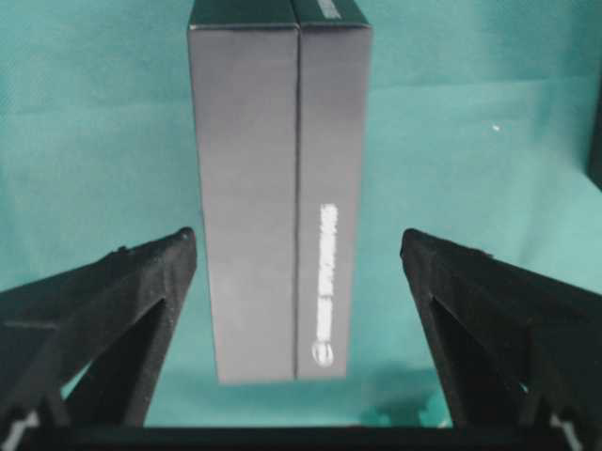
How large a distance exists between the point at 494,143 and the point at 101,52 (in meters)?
0.185

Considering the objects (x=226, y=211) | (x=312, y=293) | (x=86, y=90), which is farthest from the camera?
(x=86, y=90)

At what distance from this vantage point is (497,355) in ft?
0.338

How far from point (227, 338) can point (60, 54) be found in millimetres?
134

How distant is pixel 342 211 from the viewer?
20.1 centimetres

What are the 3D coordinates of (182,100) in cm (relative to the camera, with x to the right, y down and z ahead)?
(-4.7, -5.3, 26.1)

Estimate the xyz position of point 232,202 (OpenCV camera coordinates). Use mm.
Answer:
(-19, -6, 195)

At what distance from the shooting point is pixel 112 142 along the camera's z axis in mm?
268

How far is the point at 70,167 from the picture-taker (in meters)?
0.272

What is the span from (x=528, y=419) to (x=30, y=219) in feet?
0.826

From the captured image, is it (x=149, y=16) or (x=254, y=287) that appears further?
(x=149, y=16)

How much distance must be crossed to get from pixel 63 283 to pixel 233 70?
0.081 metres

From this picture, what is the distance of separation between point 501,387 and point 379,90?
171 mm

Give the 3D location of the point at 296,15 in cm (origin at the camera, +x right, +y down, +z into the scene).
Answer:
(0.2, -5.9, 17.2)

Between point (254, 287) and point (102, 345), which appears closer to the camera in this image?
point (102, 345)

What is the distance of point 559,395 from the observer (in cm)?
8.7

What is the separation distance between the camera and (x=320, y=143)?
18.6 cm

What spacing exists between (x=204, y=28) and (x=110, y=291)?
0.082 m

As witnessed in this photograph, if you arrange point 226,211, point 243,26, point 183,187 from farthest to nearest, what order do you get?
point 183,187, point 226,211, point 243,26

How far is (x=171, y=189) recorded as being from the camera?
28.4 cm

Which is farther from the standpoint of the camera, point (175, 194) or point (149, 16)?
point (175, 194)

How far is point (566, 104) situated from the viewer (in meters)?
0.284

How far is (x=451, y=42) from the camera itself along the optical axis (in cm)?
26.0
